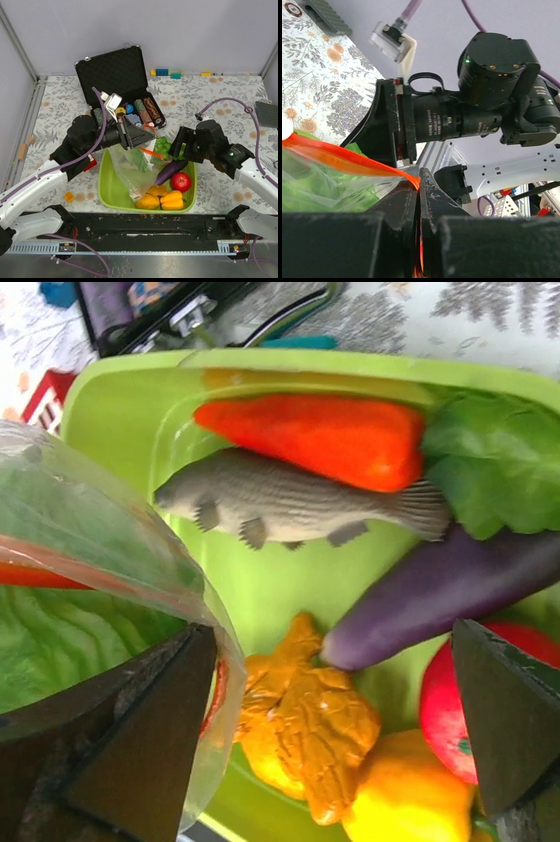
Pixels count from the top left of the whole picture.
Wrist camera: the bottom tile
Hey, how wide's the carrot near 314,437?
1.5 inches
Can you see whether the peppers near 409,792 or the lettuce leaf near 518,462 is farther from the camera?
the peppers
What depth does the camera see the eggplant near 466,585 at?
9.2 inches
Does the fish near 290,500 or the apple near 443,695 sit farther from the camera?
the fish
